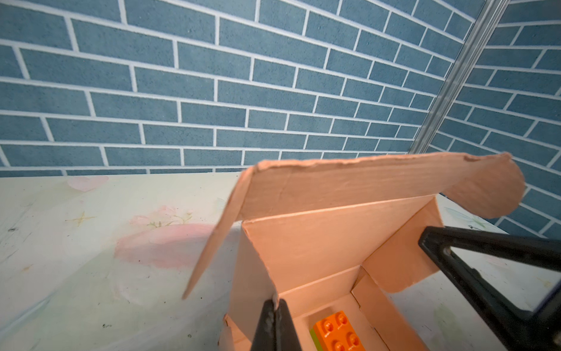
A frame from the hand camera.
The scene depth at the spot at pixel [310, 253] is 131 millimetres.
The scene depth at the orange studded brick seen at [338, 334] is 174 millimetres.
The scene depth at the spot at pixel [83, 293] is 182 millimetres.
The scene depth at the spot at pixel [295, 337] is 64 millimetres.
The scene depth at the spot at pixel [126, 179] is 351 millimetres.
The scene depth at the spot at pixel [135, 310] is 179 millimetres.
The camera is separated from the spot at pixel [160, 305] by 187 millimetres.
The spot at pixel [69, 90] sits 297 millimetres from the camera.
